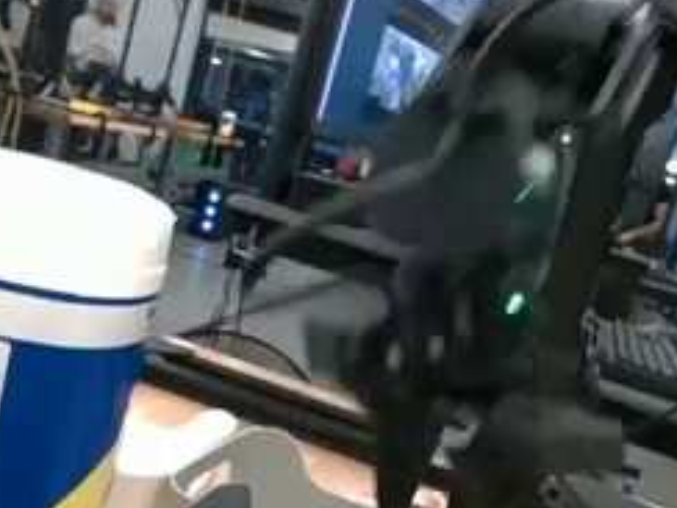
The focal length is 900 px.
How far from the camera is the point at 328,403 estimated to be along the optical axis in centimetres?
84.0

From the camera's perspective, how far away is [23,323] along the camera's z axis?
0.939 feet

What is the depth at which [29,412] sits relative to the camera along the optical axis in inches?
11.49

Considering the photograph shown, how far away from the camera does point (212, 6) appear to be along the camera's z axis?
529.0 cm

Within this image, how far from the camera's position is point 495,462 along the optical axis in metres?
0.369

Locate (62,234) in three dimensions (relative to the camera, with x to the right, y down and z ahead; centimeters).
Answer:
(-8.7, -0.6, 28.3)

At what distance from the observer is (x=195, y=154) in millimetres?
5164

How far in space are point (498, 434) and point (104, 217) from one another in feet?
0.599

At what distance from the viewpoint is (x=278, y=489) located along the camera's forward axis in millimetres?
516

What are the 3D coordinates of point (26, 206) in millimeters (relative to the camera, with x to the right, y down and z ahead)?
(-101, -15, 293)

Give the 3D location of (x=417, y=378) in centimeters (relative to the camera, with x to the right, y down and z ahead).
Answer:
(3.4, 5.4, 38.3)

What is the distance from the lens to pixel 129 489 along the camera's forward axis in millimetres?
419

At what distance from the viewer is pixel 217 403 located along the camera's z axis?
805 mm
